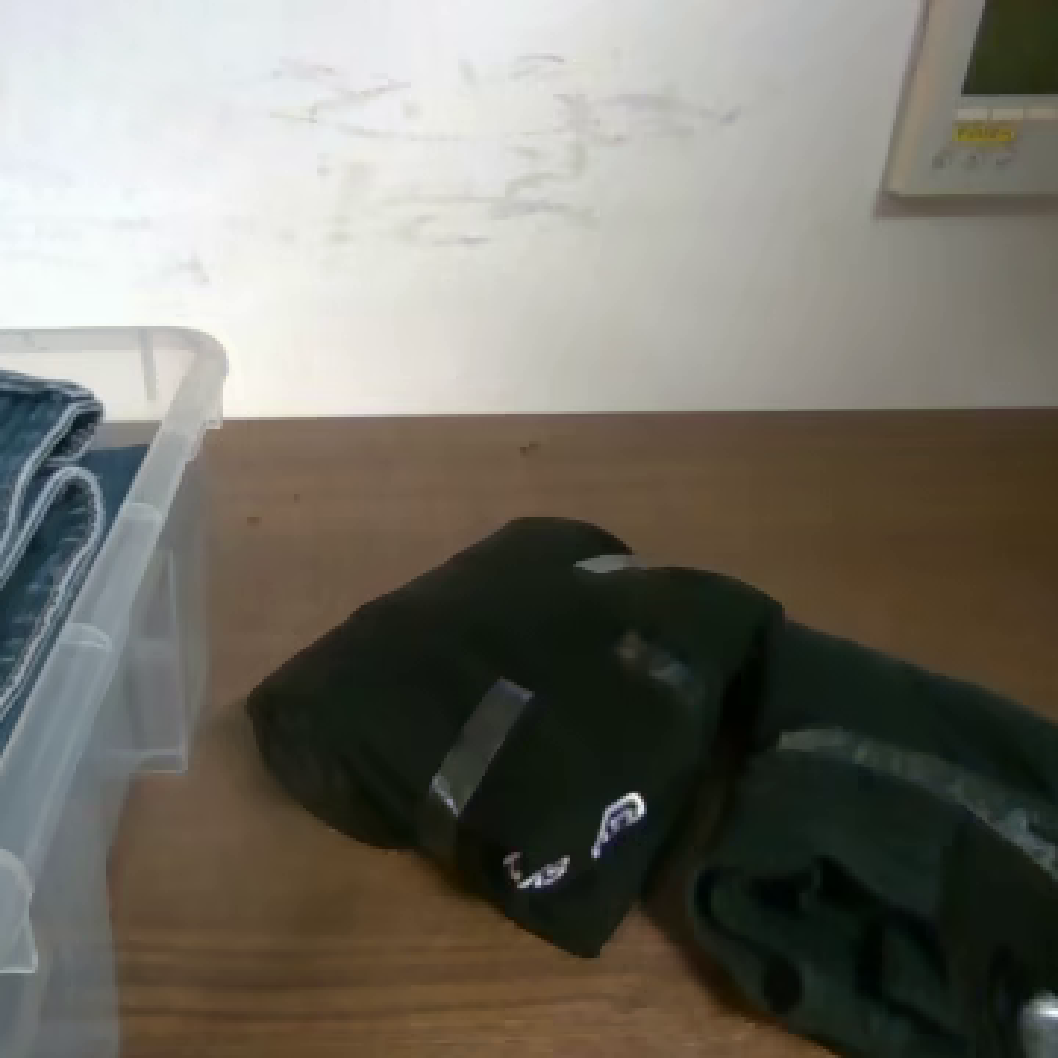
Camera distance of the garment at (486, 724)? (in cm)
29.7
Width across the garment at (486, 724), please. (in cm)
13.0
